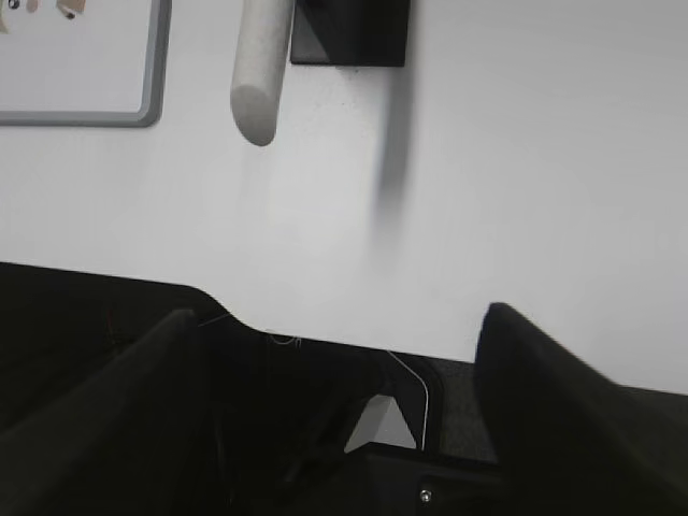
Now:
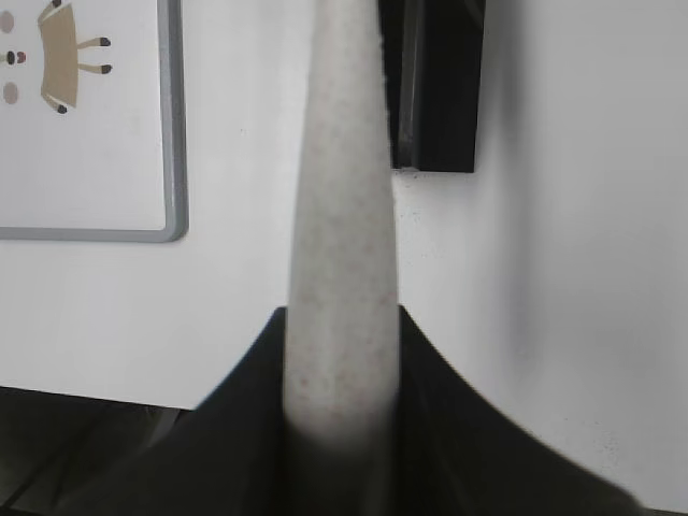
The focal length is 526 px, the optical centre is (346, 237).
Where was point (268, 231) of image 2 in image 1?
[228, 118]
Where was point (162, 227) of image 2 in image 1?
[139, 108]
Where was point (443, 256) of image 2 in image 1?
[376, 139]
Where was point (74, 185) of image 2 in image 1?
[71, 76]
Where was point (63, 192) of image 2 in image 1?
[61, 83]
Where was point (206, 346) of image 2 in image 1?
[163, 221]
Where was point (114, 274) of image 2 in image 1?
[92, 155]
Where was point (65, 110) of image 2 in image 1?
[73, 16]
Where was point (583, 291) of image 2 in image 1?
[494, 169]
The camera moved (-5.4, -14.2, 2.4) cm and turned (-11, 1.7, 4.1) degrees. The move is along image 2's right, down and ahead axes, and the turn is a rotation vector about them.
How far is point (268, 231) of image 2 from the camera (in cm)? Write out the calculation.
In image 1: (228, 118)
Lens distortion: small
Without the rotation = (228, 118) rotated by (11, -1.7, -4.1) degrees = (191, 15)
Disparity in y = 15 - 231 = -216 px
Pixels from centre = 15 - 237 = -222 px
Depth = (focal length * move down - pixels from centre * move ahead) / disparity = (526 * (-14.2) - (-222) * 2.4) / (-216) = (-7469.2 - (-532.8)) / (-216) = -6936.4 / (-216) = 32.1 cm
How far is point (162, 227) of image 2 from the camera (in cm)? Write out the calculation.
In image 1: (139, 108)
Lens distortion: small
Without the rotation = (139, 108) rotated by (11, -1.7, -4.1) degrees = (93, 9)
Disparity in y = 9 - 227 = -218 px
Pixels from centre = 9 - 237 = -228 px
Depth = (focal length * move down - pixels from centre * move ahead) / disparity = (526 * (-14.2) - (-228) * 2.4) / (-218) = (-7469.2 - (-547.2)) / (-218) = -6922 / (-218) = 31.8 cm
